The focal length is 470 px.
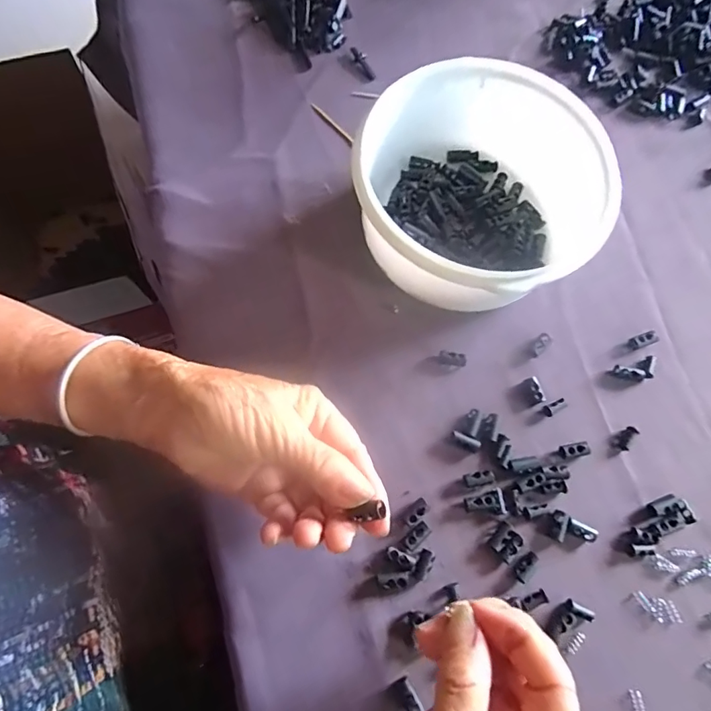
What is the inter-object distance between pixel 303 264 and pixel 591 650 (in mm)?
303

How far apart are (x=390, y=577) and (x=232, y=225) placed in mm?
263

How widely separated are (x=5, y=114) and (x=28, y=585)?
72.9 centimetres

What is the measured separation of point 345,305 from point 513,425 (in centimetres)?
14.1

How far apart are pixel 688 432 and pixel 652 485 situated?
4.6 centimetres

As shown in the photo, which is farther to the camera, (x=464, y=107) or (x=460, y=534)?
(x=464, y=107)

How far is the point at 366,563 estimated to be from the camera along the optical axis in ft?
0.942

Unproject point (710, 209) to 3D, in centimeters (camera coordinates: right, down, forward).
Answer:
(28.3, -11.7, 37.5)

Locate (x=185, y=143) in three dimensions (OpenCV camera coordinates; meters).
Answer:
(-0.133, -0.166, 0.367)

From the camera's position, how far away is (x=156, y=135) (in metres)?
0.369

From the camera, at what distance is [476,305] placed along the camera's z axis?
322 millimetres

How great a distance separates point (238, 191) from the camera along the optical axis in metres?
0.357

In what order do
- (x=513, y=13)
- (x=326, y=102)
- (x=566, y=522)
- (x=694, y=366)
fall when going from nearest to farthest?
(x=566, y=522), (x=694, y=366), (x=326, y=102), (x=513, y=13)

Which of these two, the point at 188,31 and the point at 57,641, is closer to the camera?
the point at 57,641

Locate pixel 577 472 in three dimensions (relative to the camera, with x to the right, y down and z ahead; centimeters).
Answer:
(14.5, 7.7, 30.9)

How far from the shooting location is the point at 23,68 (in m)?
0.640

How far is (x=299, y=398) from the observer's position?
25.5cm

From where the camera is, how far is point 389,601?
0.281 meters

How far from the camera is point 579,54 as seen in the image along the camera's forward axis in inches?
15.86

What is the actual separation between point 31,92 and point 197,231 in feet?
1.808

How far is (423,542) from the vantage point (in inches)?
11.40

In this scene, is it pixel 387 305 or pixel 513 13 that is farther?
pixel 513 13

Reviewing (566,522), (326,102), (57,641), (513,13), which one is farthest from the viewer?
(513,13)
